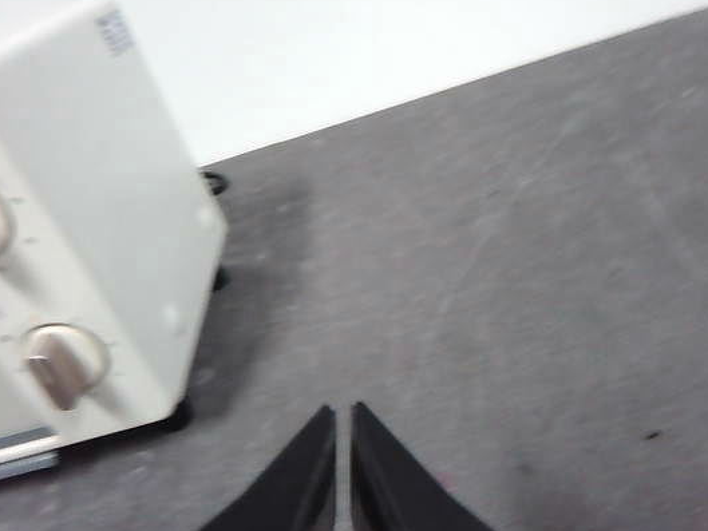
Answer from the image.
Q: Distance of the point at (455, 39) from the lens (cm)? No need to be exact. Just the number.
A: 66
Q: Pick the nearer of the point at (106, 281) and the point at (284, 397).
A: point at (106, 281)
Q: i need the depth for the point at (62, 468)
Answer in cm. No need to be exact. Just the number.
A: 33
